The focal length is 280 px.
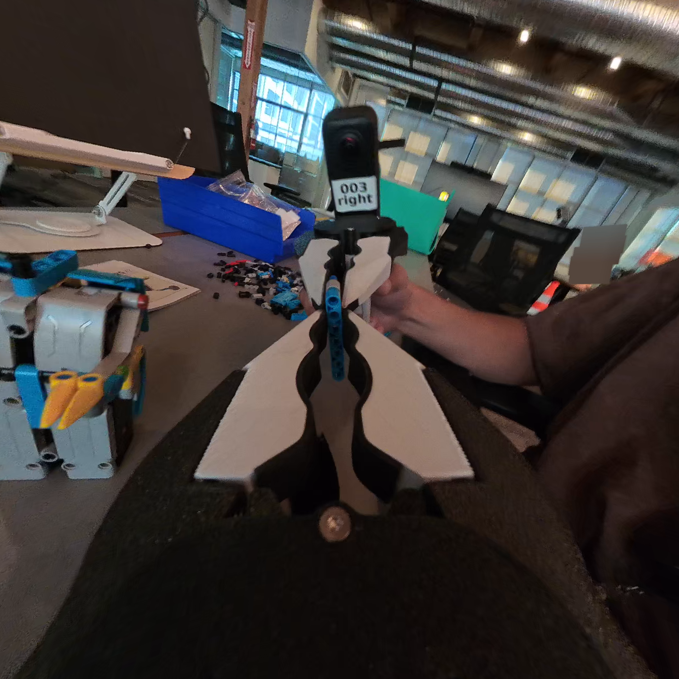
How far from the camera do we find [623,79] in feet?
11.64

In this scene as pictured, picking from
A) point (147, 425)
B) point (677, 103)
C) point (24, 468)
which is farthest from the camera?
point (677, 103)

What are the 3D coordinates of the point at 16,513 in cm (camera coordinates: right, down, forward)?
(-16.6, 8.9, 14.6)

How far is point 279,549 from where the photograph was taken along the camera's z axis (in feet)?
0.16

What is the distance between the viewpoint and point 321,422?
264 mm

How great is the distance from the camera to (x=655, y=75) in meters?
3.35

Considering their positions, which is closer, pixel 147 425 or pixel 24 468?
pixel 24 468

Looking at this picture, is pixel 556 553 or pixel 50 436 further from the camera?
pixel 50 436

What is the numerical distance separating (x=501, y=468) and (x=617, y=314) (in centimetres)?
38.6

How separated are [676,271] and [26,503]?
1.848 ft

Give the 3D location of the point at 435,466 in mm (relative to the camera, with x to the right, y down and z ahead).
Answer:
(22, 29, 65)

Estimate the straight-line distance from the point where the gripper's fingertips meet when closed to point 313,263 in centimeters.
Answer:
5.4

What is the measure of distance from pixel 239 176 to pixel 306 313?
1.674 ft

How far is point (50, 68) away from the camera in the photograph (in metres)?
0.32

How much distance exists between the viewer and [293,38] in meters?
4.09

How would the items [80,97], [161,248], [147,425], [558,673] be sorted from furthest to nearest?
[161,248] > [80,97] > [147,425] > [558,673]

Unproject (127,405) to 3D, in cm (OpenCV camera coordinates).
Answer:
(-13.3, 4.1, 17.9)

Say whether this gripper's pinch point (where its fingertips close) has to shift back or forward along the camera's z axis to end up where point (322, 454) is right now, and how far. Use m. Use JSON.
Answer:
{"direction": "forward", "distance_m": 0.080}

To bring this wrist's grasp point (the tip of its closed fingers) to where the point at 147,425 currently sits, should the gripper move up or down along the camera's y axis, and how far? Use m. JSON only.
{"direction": "down", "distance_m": 0.078}

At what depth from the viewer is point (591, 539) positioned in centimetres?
24.0

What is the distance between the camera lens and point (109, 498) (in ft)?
0.54

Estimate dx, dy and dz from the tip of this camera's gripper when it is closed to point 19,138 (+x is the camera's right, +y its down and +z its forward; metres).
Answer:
(-0.332, -0.194, 0.143)

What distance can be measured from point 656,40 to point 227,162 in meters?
3.70

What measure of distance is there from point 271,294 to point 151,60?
377 mm

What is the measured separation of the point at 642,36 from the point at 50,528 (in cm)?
440.9

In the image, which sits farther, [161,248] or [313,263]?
[161,248]

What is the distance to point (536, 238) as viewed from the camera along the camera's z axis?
1290 mm
